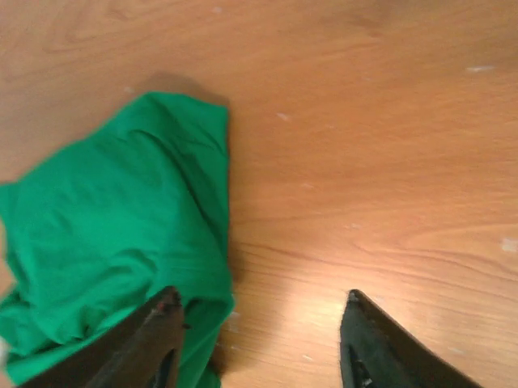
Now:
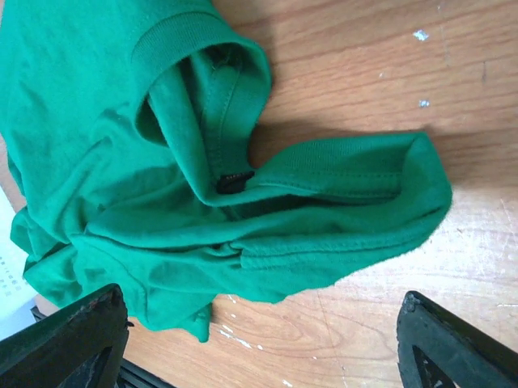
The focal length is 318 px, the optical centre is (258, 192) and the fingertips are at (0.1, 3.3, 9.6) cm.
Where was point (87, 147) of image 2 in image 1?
[104, 267]
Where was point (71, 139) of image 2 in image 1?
[90, 259]
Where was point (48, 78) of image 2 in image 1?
[84, 213]
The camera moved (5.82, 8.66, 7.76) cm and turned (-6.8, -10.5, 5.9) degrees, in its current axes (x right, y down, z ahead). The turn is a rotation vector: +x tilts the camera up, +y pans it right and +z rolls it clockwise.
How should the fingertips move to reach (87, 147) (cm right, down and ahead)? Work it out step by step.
In image 1: (104, 267)
Lens distortion: small
With the camera's turn undone = (104, 267) rotated by (6.8, 10.5, -5.9) degrees = (179, 236)
Shift in x = 179 - 87 = 92 px
Pixels from centre = 179 - 258 = -79 px
Depth = (focal length * move right - pixels from centre * move ahead) / shift = (318 * 5.82 - (-79) * 7.76) / 92 = (1850.76 - (-613.04)) / 92 = 2463.8 / 92 = 26.8 cm
Right of the camera: about -14.7 cm
Down from the camera: about -3.8 cm
Offset = (right, down, depth) - fingertips = (-14.7, -3.8, 26.8) - (0.1, 3.3, 9.6) = (-14.8, -7.1, 17.2) cm
Between the fingers? no
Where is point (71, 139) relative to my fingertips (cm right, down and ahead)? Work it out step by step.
In image 1: (90, 259)
Lens distortion: small
With the camera's turn undone = (90, 259) rotated by (6.8, 10.5, -5.9) degrees = (166, 229)
Shift in x = 166 - 71 = 95 px
Pixels from centre = 166 - 258 = -92 px
Depth = (focal length * move right - pixels from centre * move ahead) / shift = (318 * 5.82 - (-92) * 7.76) / 95 = (1850.76 - (-713.92)) / 95 = 2564.68 / 95 = 27.0 cm
Right of the camera: about -16.1 cm
Down from the camera: about -4.6 cm
Offset = (right, down, depth) - fingertips = (-16.1, -4.6, 27.0) - (0.1, 3.3, 9.6) = (-16.2, -7.9, 17.4) cm
Between the fingers? no
